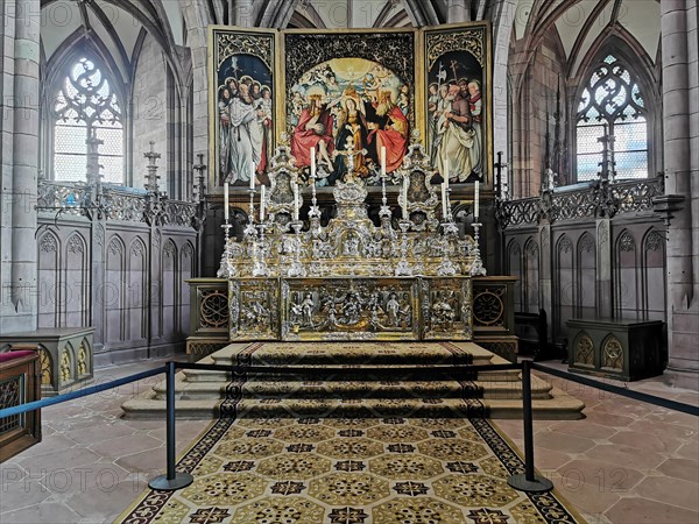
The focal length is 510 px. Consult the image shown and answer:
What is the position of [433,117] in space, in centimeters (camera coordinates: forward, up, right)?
(919, 262, 152)

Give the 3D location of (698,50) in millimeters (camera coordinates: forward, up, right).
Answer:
(7531, 3126, 5158)

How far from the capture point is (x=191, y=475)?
4230 mm

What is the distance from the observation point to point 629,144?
17.7 m

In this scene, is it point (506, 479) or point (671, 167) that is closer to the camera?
point (506, 479)

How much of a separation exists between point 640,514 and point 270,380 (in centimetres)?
430

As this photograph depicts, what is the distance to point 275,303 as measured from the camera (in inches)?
310

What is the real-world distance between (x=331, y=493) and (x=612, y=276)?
306 inches

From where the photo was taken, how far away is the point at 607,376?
805 cm

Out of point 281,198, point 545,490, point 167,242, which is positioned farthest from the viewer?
point 167,242

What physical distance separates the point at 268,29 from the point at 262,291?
4.90 m

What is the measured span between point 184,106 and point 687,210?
14636 millimetres

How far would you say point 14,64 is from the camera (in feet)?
25.6

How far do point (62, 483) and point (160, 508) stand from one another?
106 cm

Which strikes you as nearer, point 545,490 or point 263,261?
point 545,490

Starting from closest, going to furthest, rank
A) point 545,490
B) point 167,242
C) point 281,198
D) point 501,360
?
point 545,490
point 501,360
point 281,198
point 167,242

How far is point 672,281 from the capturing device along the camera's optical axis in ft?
25.2

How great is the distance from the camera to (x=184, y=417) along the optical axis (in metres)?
5.92

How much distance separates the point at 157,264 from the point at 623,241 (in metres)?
9.21

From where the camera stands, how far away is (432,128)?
361 inches

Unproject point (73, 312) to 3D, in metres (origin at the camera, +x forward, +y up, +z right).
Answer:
(9.55, -0.95, -5.16)

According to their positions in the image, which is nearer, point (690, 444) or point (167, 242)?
point (690, 444)

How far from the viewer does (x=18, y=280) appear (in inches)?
300
